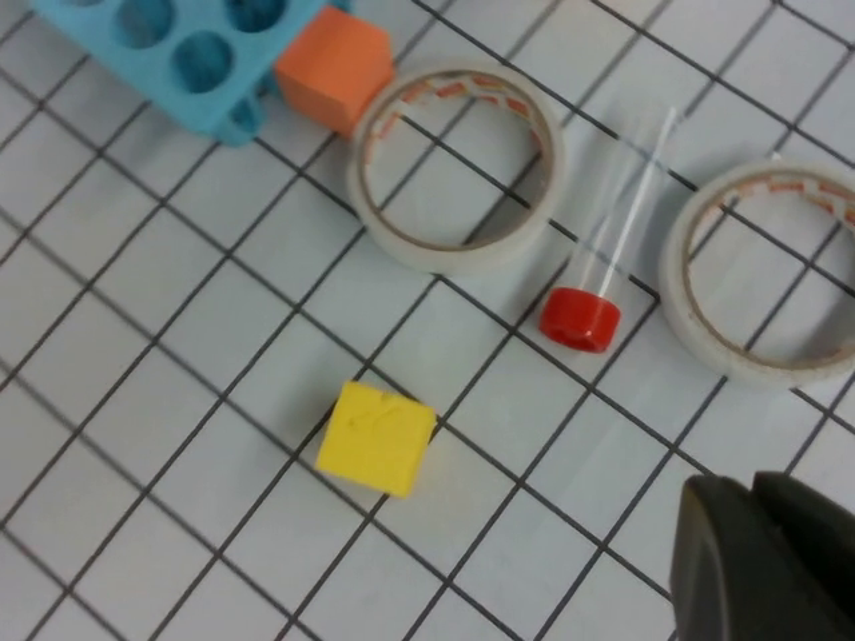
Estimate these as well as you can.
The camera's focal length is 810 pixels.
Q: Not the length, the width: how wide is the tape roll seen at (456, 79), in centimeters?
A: ~9.2 cm
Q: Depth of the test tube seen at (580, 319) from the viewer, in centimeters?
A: ~30.4 cm
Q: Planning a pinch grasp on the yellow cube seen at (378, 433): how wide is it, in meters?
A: ~0.036 m
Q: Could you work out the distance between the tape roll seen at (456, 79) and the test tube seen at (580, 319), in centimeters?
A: ~12.5 cm
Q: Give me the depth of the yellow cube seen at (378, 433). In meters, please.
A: ~0.294 m
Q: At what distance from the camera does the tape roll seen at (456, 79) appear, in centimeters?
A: ~35.4 cm
